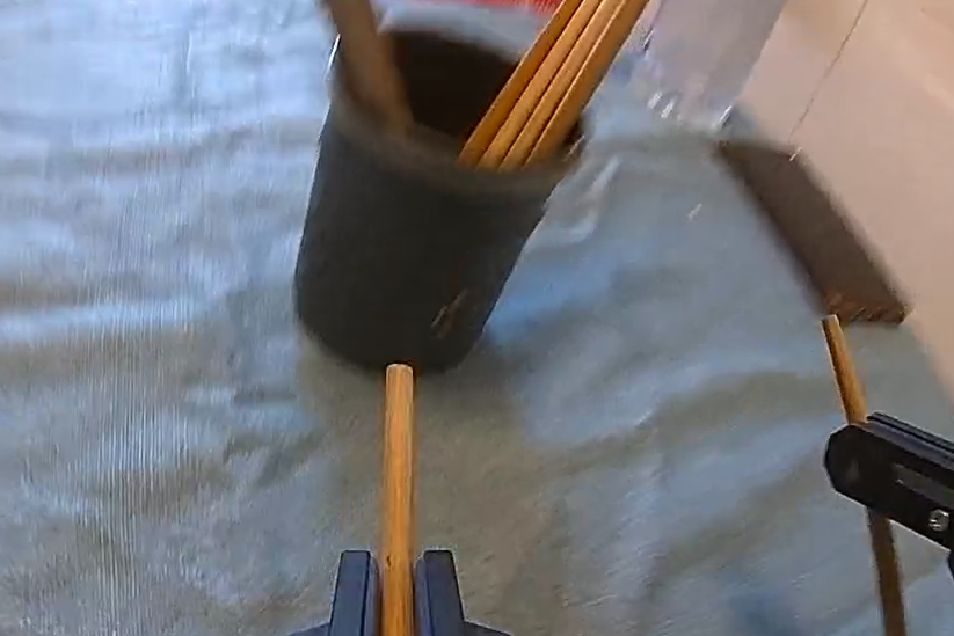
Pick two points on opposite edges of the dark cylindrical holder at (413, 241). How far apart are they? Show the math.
Physical size ≈ 7.0 cm
Opposite edges: (313, 181), (536, 224)
Size in the image = √((536 - 313)² + (224 - 181)²) = 227 px
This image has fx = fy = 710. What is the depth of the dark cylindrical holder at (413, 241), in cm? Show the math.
Depth = focal length · physical size / size in the image = 710 · 7.0 / 227 = 21.9 cm
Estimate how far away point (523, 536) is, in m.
0.23
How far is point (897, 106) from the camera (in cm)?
46.3
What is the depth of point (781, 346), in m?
0.32
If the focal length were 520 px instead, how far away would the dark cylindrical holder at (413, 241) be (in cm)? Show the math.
Depth = focal length · physical size / size in the image = 520 · 7.0 / 227 = 16.0 cm
